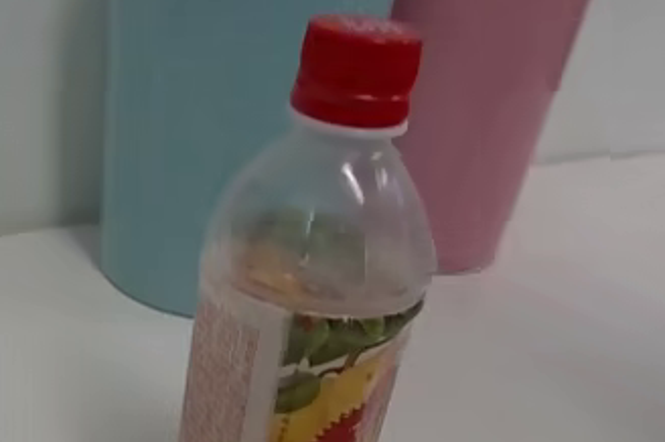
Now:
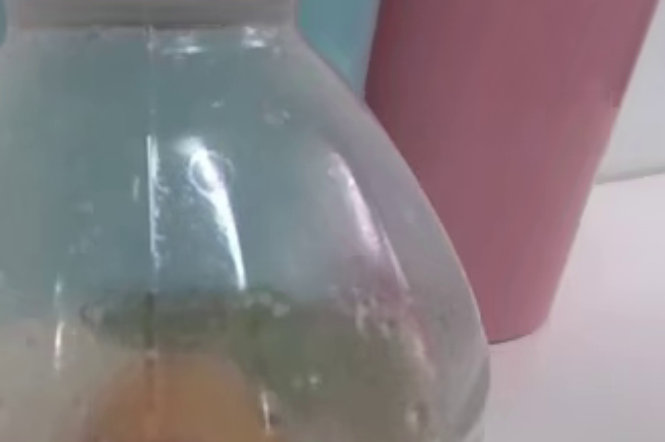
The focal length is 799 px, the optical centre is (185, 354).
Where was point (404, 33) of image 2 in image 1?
hidden
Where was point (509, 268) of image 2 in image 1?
[465, 218]
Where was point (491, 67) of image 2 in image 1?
[457, 78]
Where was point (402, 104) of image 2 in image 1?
hidden
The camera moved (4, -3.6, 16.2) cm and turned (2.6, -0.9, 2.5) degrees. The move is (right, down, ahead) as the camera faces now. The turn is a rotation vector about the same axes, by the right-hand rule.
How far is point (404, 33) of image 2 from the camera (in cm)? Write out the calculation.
Same point in image 1: hidden, so can't triangulate
Depth by eye ≈ 32.6 cm
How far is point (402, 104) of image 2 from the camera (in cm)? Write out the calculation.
Same point in image 1: hidden, so can't triangulate
Depth by eye ≈ 34.0 cm
